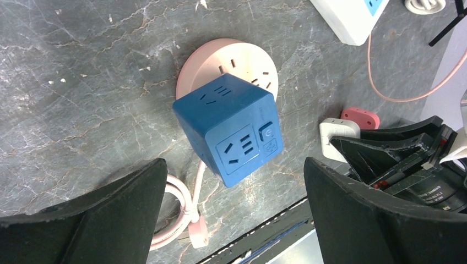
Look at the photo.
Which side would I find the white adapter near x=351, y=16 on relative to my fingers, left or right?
right
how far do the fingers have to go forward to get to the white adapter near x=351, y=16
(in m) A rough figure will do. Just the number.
0.19
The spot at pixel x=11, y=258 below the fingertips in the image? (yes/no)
Yes.
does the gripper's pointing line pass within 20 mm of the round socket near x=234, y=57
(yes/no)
Yes.
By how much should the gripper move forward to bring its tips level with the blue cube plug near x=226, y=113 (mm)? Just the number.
31
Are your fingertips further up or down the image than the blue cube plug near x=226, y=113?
Down.
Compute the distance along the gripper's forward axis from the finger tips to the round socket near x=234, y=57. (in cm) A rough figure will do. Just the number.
10
